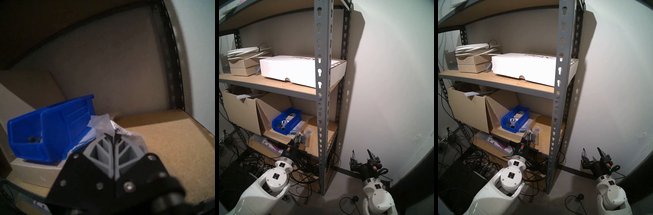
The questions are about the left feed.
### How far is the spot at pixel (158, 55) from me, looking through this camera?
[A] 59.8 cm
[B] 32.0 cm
B

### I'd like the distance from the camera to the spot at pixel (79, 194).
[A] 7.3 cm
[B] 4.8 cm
B

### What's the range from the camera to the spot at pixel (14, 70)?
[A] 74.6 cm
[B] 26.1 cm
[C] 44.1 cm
B

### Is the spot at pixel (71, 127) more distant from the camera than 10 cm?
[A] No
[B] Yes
B

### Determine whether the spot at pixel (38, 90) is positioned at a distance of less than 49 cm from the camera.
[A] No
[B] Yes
B

